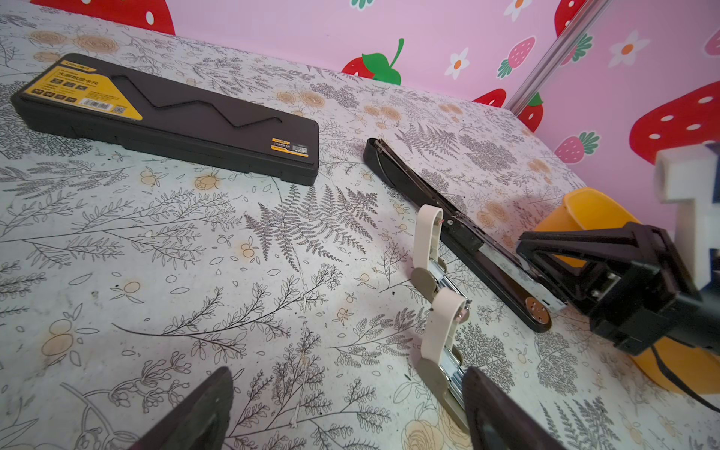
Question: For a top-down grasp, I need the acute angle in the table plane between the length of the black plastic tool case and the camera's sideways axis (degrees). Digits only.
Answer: 5

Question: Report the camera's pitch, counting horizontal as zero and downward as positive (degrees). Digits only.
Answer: 45

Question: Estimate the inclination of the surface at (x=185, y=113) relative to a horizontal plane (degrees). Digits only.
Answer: 1

